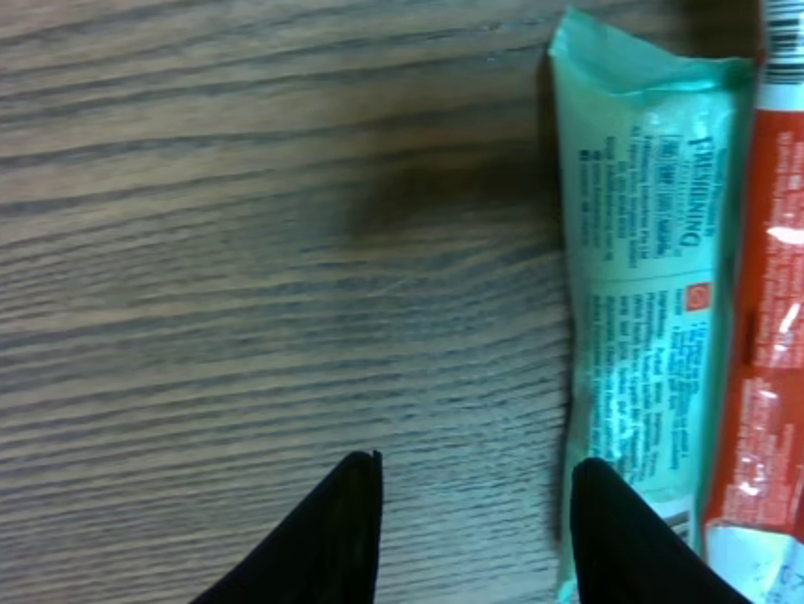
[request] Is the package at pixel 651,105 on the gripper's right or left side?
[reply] right
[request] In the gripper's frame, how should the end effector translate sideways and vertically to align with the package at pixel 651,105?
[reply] right: 2.8 centimetres; up: 5.3 centimetres
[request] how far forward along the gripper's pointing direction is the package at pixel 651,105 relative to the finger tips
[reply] 3.1 centimetres
